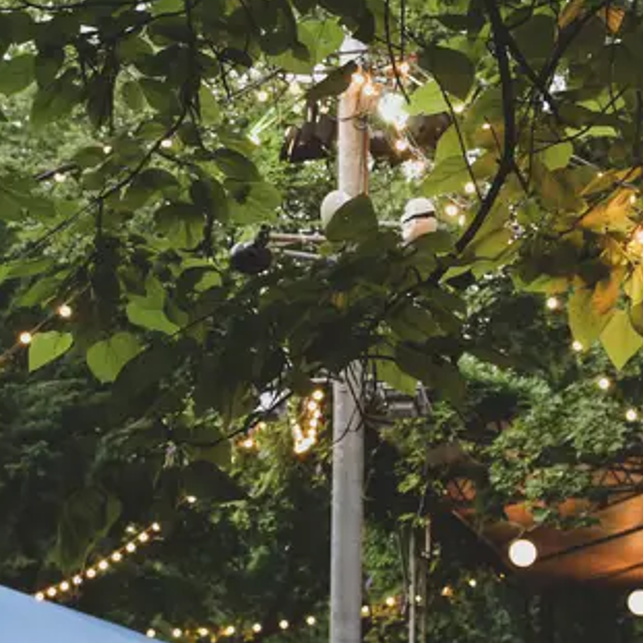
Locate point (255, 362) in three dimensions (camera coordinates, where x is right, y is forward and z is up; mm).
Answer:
(-137, 3747, -86)

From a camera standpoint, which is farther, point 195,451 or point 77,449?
point 77,449

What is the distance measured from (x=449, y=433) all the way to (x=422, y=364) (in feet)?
48.7

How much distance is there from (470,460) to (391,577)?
216 inches

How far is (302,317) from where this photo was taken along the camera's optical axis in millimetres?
3801

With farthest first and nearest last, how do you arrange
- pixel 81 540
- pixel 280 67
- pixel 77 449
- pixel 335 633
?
pixel 77 449 → pixel 335 633 → pixel 280 67 → pixel 81 540

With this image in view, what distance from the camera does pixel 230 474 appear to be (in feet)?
12.8

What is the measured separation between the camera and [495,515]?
1830cm

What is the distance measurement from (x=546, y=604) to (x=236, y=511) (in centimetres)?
429

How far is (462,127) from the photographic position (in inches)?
156

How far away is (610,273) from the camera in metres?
4.20

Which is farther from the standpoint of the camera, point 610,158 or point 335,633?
point 335,633

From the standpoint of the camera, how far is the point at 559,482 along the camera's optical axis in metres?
17.0

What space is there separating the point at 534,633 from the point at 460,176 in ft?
71.9

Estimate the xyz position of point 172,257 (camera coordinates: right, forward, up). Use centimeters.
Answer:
(-38, 459, 16)

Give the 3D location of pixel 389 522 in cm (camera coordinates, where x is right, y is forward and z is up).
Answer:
(87, 2315, -256)

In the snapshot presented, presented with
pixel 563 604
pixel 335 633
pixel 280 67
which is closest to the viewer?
pixel 280 67

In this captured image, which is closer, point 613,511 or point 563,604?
point 613,511

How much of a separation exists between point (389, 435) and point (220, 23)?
14.6 m

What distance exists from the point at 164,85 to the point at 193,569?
24363 millimetres

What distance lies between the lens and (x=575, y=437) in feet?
55.6

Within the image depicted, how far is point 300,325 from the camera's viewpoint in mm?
3776

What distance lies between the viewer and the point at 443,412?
18875mm
